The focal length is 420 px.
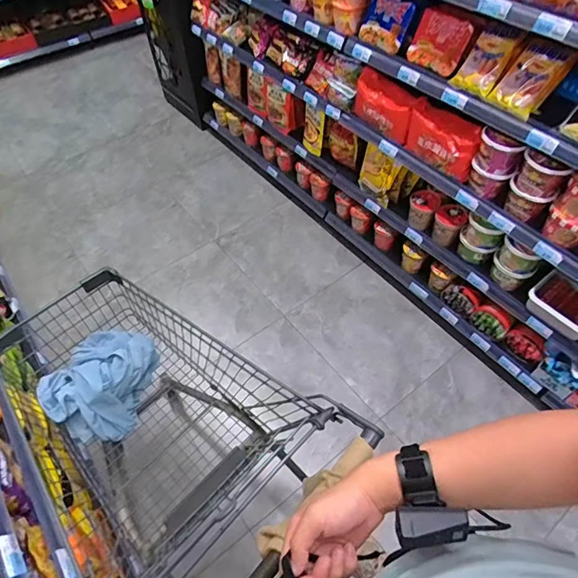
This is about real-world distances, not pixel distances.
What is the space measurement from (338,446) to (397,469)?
1147 millimetres

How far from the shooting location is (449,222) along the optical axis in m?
1.609

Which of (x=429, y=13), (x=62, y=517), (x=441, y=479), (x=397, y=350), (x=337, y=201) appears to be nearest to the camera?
(x=441, y=479)

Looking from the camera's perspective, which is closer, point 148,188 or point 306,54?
point 306,54

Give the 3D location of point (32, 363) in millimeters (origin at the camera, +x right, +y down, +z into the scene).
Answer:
(-1029, 300, 1688)

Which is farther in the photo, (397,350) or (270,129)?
(270,129)

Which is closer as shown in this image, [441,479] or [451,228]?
[441,479]

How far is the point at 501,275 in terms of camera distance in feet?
4.936

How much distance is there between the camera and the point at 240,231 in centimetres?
225.1

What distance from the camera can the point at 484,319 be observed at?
5.382 feet

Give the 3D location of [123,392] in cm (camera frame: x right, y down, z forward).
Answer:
(-44.0, 27.6, 112.0)

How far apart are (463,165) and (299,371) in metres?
0.969

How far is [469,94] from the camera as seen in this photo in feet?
4.164

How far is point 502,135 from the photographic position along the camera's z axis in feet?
4.104

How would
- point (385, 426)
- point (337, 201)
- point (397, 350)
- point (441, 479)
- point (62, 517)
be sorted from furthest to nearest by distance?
point (337, 201), point (397, 350), point (385, 426), point (62, 517), point (441, 479)

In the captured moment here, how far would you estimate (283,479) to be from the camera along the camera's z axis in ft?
4.721

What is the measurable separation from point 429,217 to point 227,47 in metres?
1.470

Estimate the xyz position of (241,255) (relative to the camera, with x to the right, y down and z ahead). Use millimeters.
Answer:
(-240, -168, 2131)

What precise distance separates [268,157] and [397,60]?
3.727 feet

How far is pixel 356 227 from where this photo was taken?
6.576 ft

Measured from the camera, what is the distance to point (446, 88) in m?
1.317

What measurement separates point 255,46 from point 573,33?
4.750ft

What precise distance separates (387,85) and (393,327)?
38.43 inches
